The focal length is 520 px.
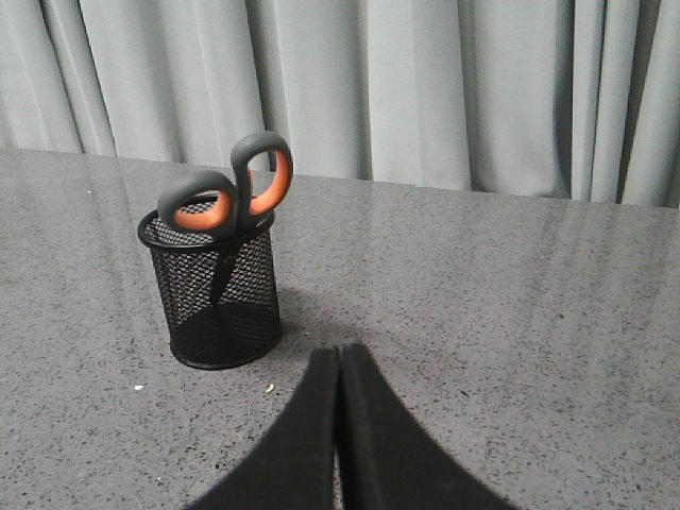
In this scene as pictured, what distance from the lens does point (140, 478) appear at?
0.281 meters

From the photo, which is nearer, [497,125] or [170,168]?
[497,125]

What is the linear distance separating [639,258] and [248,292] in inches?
14.02

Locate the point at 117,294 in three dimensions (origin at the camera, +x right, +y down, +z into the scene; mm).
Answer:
(-196, 44, 452)

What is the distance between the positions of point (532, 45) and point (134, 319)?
0.520 metres

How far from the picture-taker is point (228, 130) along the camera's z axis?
741 mm

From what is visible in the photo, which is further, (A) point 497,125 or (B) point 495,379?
(A) point 497,125

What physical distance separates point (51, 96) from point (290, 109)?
16.17 inches

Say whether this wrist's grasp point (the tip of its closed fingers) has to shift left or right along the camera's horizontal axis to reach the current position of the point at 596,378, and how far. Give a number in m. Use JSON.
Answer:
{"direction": "right", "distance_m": 0.161}

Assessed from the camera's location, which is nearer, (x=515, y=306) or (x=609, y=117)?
(x=515, y=306)

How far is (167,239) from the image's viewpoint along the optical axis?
35.4cm

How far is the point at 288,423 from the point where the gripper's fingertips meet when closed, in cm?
3.7

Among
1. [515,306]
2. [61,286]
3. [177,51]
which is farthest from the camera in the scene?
[177,51]

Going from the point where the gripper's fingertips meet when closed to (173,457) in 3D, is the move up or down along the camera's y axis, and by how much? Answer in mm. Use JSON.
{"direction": "down", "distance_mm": 87}

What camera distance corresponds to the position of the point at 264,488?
65mm

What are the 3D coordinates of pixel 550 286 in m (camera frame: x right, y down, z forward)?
(0.173, 0.035, 0.438)

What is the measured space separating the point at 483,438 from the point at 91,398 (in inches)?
9.63

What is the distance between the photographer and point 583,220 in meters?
0.554

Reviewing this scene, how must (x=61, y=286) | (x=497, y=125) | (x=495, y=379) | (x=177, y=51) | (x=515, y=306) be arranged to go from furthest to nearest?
1. (x=177, y=51)
2. (x=497, y=125)
3. (x=61, y=286)
4. (x=515, y=306)
5. (x=495, y=379)

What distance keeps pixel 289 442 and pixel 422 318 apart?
13.21 inches

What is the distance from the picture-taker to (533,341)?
37.3 cm

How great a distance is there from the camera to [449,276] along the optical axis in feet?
1.510

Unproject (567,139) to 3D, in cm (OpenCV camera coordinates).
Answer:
(27.8, -13.0, 65.1)

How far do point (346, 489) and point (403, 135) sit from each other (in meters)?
0.612

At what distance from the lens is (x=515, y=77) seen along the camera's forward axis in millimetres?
631

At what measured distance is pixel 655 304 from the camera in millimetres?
407

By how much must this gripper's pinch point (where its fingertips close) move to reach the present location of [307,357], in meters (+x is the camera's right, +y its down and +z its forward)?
(-0.026, 0.048, 0.248)
